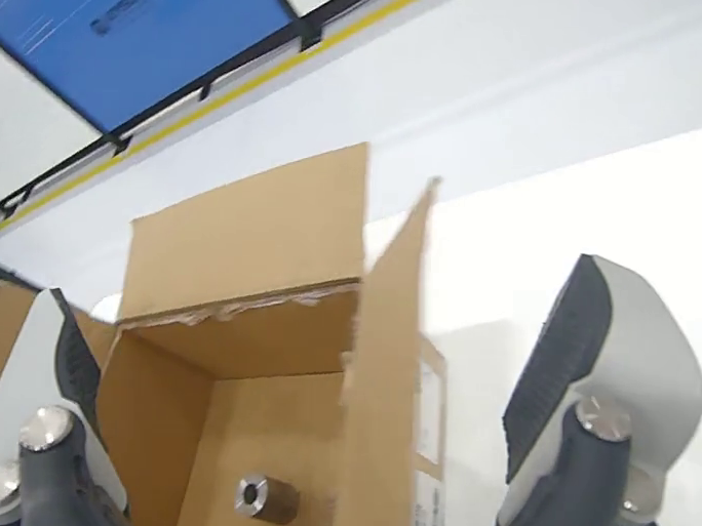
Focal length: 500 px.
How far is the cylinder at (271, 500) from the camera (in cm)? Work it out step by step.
Actual span ≈ 5.7 cm
Opposite edges: (236, 491), (298, 507)
Span in pixels = √((298 - 236)² + (507 - 491)²) = 64 px
Distance from the camera = focal length · actual span / span in pixels = 500 · 5.7 / 64 = 44.5 cm
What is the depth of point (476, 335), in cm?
45.8
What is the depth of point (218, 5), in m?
2.398
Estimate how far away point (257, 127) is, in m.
2.329
